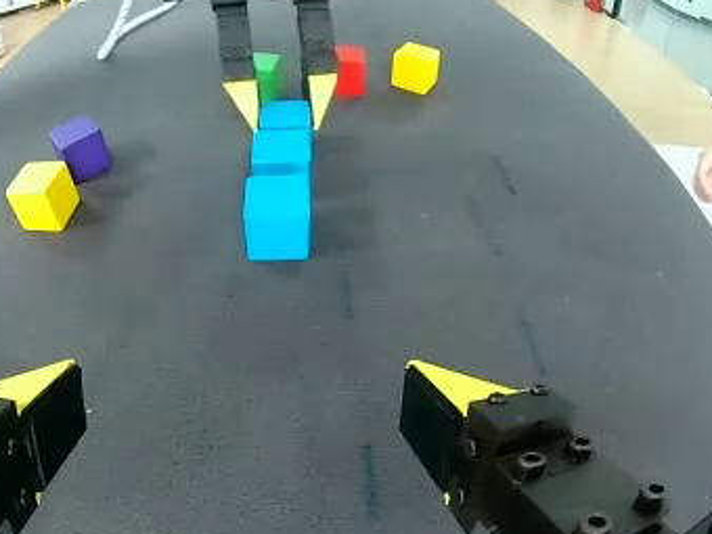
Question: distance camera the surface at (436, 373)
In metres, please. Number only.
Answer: 0.102

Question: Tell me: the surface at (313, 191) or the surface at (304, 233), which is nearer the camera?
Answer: surface at (304, 233)

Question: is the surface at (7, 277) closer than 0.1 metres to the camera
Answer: no

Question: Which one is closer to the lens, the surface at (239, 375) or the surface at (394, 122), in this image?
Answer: surface at (239, 375)

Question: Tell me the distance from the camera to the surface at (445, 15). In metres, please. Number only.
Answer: 0.483

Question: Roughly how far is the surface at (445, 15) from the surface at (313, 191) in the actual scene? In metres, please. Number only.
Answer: 0.380

